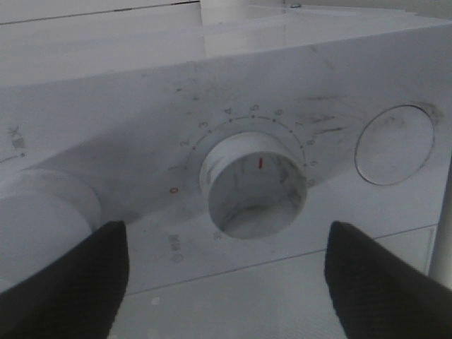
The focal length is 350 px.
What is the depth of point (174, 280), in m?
0.152
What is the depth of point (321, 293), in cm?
17.5
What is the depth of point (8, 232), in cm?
11.0
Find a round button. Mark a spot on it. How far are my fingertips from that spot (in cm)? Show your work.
Where the fingertips would meet: pixel (226, 247), depth ≈ 12.0 cm
Round button: pixel (395, 145), depth ≈ 14.6 cm
Forward = object depth − fingertip depth = 14.6 − 12.0 = 2.6 cm
Right of the fingertips ≈ 6.9 cm
Down from the fingertips ≈ -3.6 cm
Total distance = √(forward² + right² + down²) = √(2.6² + 6.9² + (-3.6)²) = 8.2 cm
